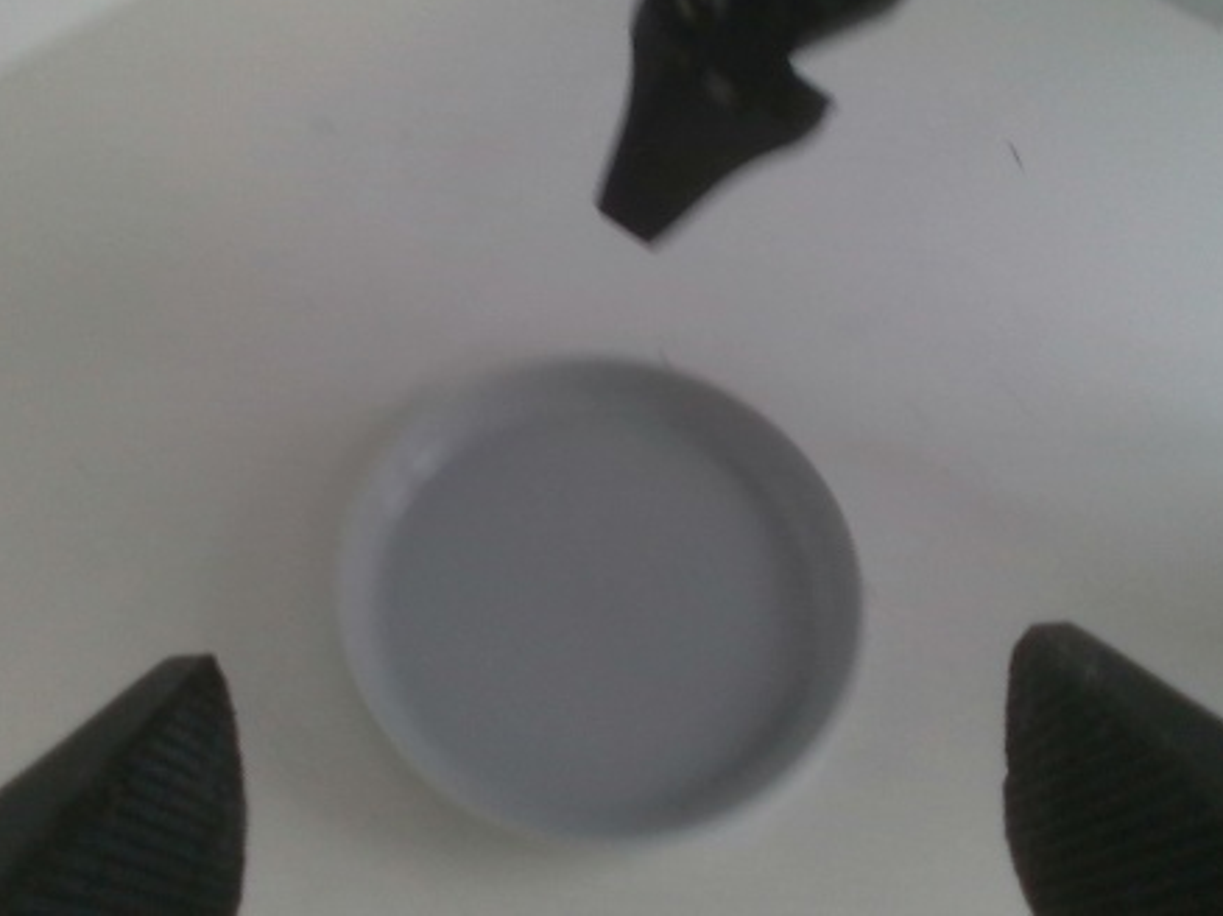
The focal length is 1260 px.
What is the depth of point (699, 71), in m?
0.297
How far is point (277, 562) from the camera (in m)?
0.495
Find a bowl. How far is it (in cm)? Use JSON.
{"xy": [621, 666], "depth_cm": 46.0}
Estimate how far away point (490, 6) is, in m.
0.724
